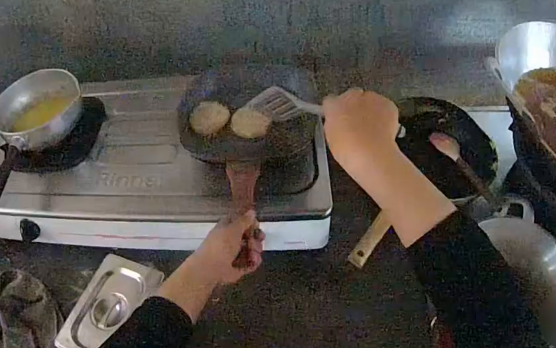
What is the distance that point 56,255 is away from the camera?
700mm

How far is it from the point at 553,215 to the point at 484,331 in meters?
0.272

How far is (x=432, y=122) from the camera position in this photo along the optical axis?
3.017 feet

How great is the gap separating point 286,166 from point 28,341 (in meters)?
0.559

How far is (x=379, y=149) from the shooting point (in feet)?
1.328

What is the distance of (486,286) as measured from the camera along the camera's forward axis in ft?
1.980

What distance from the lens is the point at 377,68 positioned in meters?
1.029

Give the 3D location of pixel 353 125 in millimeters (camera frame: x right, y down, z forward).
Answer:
(79, -49, 422)

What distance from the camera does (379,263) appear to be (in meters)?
0.635

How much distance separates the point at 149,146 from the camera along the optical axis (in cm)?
76.1

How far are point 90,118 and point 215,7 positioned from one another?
1.287 ft

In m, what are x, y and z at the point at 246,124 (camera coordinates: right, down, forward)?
(-0.055, -0.086, 0.711)

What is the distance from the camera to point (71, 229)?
705mm

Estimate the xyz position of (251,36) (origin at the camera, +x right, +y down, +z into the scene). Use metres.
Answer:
(-0.061, -0.332, 0.954)

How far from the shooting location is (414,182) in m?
0.387
